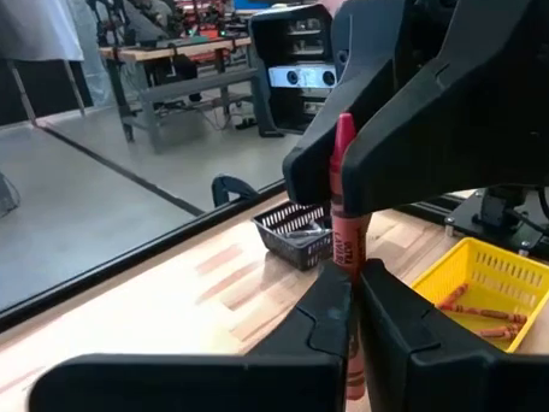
(1) In this picture, how far from the camera is the surface at (106, 129)?
(A) 1.81 m
(B) 2.92 m
(C) 7.56 m
(D) 4.70 m
Solution: (D)
(2) Calculate the distance from the surface at (226, 157) to the surface at (360, 288).
(A) 1.71 m
(B) 2.45 m
(C) 3.51 m
(D) 1.19 m
Solution: (C)
(3) I want to know how far the surface at (226, 157) is from the camera.
(A) 6.52 m
(B) 3.54 m
Solution: (B)
(4) Report the depth value at the surface at (154, 62).
(A) 5.53 m
(B) 3.58 m
Solution: (B)
(5) what depth is the surface at (53, 75) at
(A) 3.49 m
(B) 11.58 m
(C) 7.76 m
(D) 5.20 m
Solution: (D)
(6) closest to cam between the surface at (349, 48) and the surface at (360, 288)?
(A) the surface at (349, 48)
(B) the surface at (360, 288)
Solution: (B)
